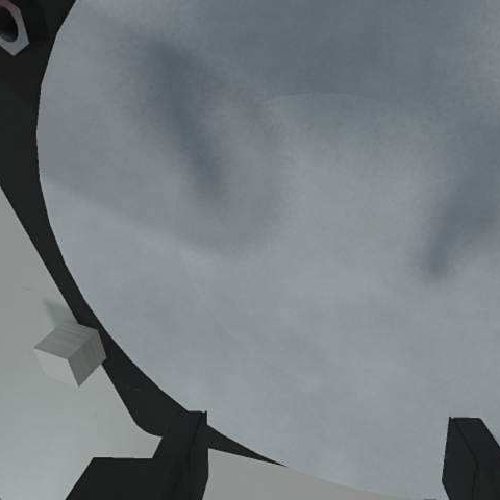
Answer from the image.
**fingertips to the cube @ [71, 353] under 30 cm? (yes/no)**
yes

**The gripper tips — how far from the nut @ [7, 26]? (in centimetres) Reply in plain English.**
Close to 19.4 cm.

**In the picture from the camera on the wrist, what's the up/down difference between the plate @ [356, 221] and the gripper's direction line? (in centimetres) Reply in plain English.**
Target offset 6.2 cm up.

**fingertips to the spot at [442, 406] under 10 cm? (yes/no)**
yes

